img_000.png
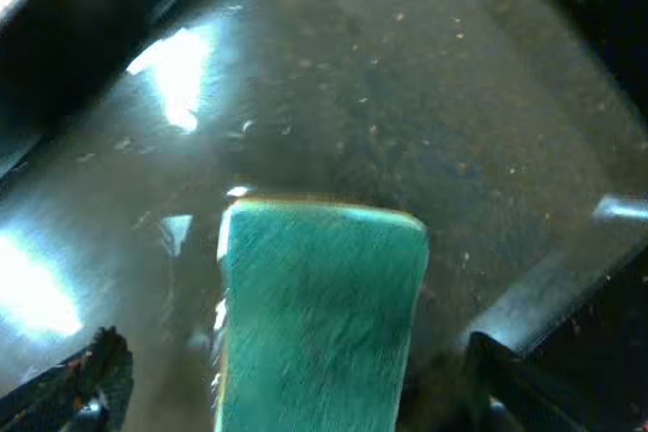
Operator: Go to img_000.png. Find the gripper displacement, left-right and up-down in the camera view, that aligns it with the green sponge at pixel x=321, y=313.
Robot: 0.007 m to the right and 0.002 m up in the end effector's frame.
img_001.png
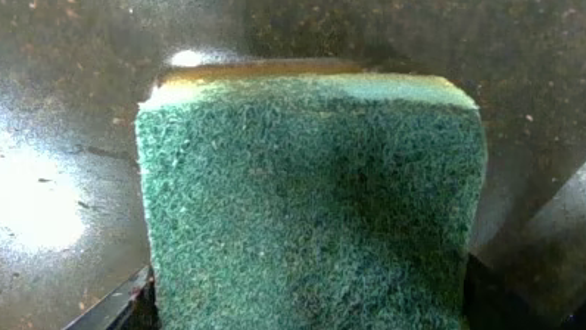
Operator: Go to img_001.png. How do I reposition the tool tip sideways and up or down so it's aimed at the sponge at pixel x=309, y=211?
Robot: Move 0.000 m to the left and 0.025 m up.
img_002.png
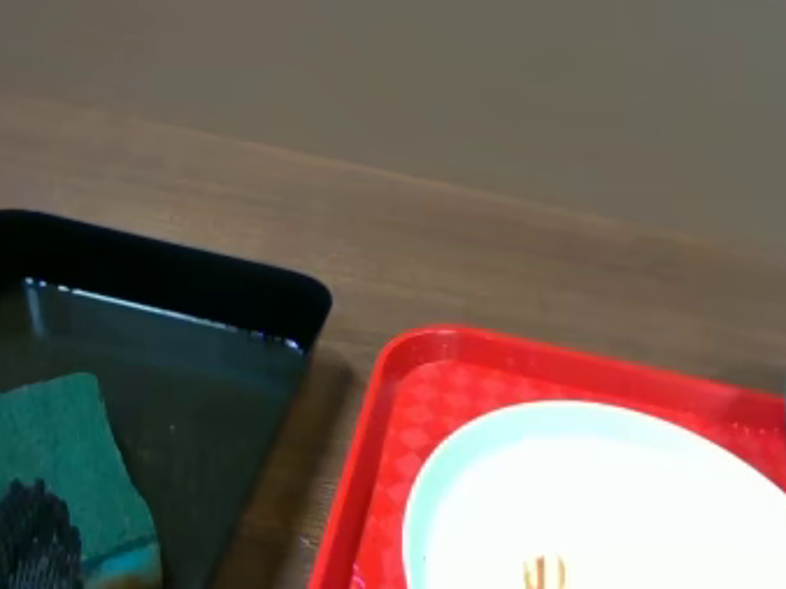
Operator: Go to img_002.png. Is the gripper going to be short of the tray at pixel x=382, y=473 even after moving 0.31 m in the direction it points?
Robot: no
